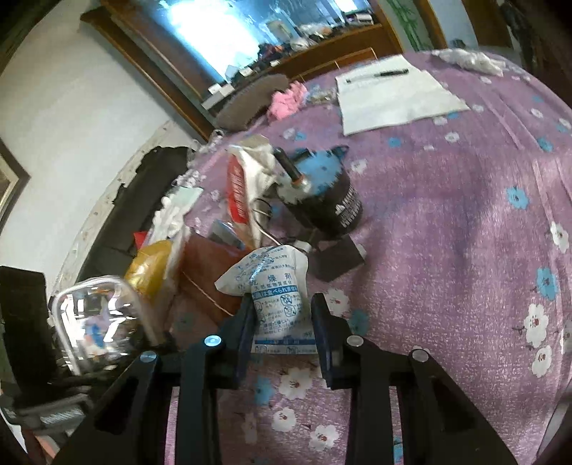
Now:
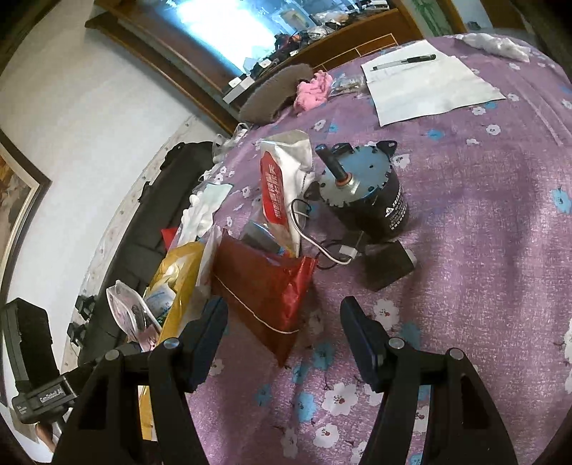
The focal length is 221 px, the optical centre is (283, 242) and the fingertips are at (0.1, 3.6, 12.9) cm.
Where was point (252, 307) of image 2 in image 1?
[214, 298]
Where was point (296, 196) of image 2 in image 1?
[257, 196]
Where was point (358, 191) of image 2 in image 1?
[310, 190]
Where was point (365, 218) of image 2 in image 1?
[318, 216]
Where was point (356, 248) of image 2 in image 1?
[310, 243]
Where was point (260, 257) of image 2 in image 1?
[223, 252]
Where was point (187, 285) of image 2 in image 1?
[155, 280]
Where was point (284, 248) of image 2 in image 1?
[244, 244]
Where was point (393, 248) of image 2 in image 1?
[345, 243]
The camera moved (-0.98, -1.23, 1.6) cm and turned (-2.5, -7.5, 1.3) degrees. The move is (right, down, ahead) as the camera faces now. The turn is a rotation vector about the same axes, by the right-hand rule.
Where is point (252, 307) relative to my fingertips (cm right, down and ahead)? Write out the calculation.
Same point in image 1: (214, 298)
Lens distortion: small
Corrected for the turn = (214, 298) rotated by (2.5, 7.5, -1.3) degrees = (246, 287)
Parallax in y = 287 − 307 = -20 px
Pixels from centre = 287 − 242 = 45 px
Depth = (focal length × move down − pixels from centre × move ahead) / parallax = (221 × (-1.23) − 45 × 1.6) / (-20) = (-271.83 − 72) / (-20) = -343.83 / (-20) = 17.2 cm
Right of the camera ≈ -2.6 cm
Down from the camera ≈ 5.3 cm
From the fingertips = (right, down, depth) − fingertips = (-2.6, 5.3, 17.2) − (0.1, 3.6, 12.9) = (-2.7, 1.7, 4.3) cm
If I closed now, would that point be between the fingertips? no
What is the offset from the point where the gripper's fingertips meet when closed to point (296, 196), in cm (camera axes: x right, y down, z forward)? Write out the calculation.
Same point in image 1: (257, 196)
Lens distortion: too large to triangulate
Depth by eye ≈ 18.0 cm
Right of the camera = (x − centre x) × depth / focal length = (296 − 283) × 18.0 / 221 = 1.1 cm
Down from the camera = (y − centre y) × depth / focal length = (196 − 242) × 18.0 / 221 = -3.7 cm
From the fingertips = (right, down, depth) − fingertips = (1.1, -3.7, 18.0) − (0.1, 3.6, 12.9) = (1.0, -7.3, 5.1) cm
If I closed now, would that point be between the fingertips? no
